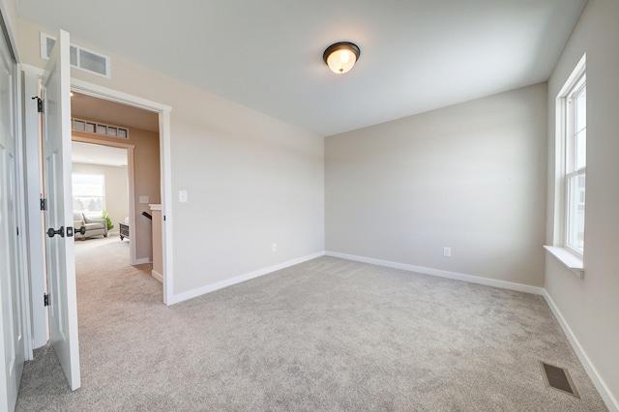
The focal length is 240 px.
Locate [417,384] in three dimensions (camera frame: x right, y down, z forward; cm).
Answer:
(64, 105, 139)

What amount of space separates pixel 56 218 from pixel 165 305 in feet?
4.52

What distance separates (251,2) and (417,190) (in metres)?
2.99

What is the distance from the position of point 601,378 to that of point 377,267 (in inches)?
98.5

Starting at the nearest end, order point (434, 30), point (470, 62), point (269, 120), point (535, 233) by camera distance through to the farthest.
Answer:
point (434, 30) < point (470, 62) < point (535, 233) < point (269, 120)

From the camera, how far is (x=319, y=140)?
14.9ft

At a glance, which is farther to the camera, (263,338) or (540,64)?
(540,64)

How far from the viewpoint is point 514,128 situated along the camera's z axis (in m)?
2.75

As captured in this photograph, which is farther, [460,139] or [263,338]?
[460,139]

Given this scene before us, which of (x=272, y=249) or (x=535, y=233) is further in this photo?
(x=272, y=249)

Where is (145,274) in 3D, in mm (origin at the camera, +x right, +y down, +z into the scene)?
(-2439, 1014, 3508)

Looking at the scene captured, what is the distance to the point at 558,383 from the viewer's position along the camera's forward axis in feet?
4.59

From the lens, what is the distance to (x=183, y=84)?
256cm

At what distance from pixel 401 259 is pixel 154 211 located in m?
3.70

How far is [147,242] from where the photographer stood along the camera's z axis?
420 centimetres

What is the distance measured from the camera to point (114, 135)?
3895mm

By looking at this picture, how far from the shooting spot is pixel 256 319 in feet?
7.04

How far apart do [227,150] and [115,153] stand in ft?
16.2

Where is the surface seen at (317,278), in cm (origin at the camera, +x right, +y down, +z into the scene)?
(11, 100, 328)

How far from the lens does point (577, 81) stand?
1943mm

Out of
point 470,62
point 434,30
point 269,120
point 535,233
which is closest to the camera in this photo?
point 434,30

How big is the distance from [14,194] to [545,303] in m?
4.54

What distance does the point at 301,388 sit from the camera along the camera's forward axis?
137 centimetres
